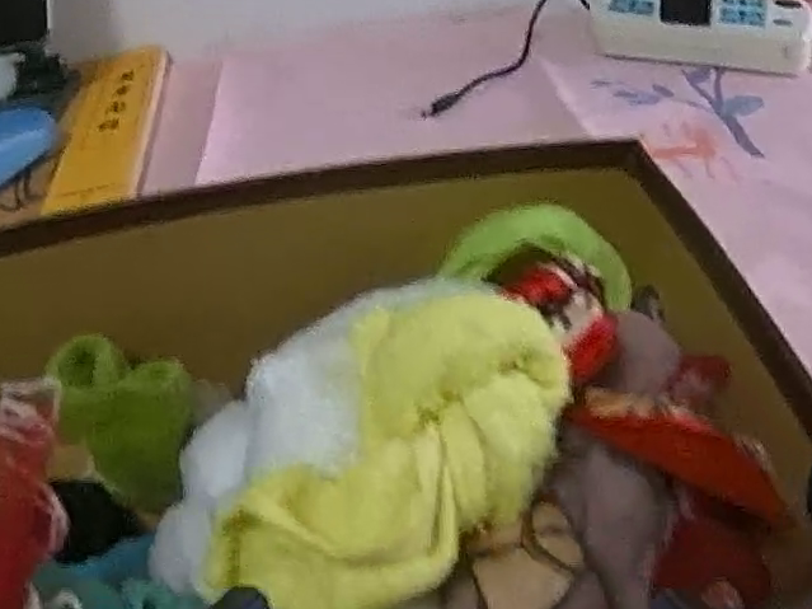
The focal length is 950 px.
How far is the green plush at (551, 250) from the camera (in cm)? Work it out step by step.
Actual size ≈ 6.1 cm
Opposite edges: (462, 233), (626, 266)
Apparent size = √((626 - 462)² + (266 - 233)²) = 167 px
Distance from the camera = focal length · actual size / apparent size = 950 · 6.1 / 167 = 34.7 cm
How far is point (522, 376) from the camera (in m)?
0.24
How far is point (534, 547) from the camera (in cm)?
23.5
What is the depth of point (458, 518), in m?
0.23
